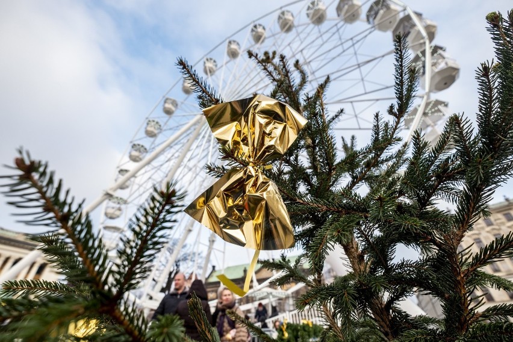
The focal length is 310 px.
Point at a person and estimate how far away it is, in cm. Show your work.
Location: (173, 297)
Endpoints: (153, 319), (185, 276)
Size in pixels = √((185 - 153)² + (319 - 276)²) = 54 px
Physical size ≈ 80.6 cm
Distance = focal length · physical size / size in pixels = 310 · 80.6 / 54 = 462.7 cm
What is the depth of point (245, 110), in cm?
170.8
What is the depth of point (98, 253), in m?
0.747
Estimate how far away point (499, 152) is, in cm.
126.8
